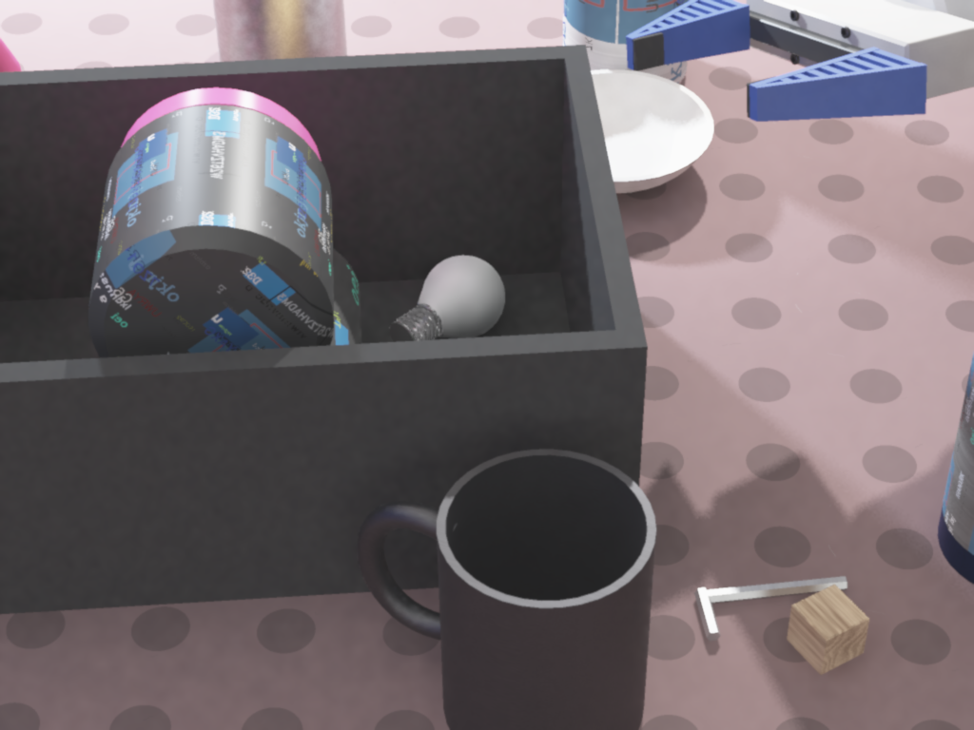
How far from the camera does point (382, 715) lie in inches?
28.59

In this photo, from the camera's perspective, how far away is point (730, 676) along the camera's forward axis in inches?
29.07

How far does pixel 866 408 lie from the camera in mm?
849

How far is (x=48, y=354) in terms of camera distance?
87.6 centimetres

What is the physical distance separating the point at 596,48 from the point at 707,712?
15.90 inches

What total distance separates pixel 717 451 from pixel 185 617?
0.764ft

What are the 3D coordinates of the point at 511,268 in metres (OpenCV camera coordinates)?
(0.011, -0.045, 0.913)

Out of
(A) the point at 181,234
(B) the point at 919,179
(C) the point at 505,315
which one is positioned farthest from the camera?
(B) the point at 919,179

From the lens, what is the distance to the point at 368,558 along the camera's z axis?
714mm

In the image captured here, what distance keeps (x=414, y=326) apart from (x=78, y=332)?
0.518 feet

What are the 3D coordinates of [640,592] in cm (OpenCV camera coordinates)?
(5.2, 7.7, 66.1)

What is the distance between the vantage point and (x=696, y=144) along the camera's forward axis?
0.970 meters

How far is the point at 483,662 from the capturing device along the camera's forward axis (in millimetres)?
670

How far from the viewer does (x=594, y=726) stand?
27.09 inches

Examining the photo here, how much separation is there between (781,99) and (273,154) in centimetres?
19.2

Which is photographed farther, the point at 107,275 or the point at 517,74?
the point at 517,74

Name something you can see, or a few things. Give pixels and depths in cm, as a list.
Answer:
- jar [214, 232]: 69.1 cm
- hex key [755, 593]: 76.4 cm

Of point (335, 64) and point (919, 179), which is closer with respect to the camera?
point (335, 64)
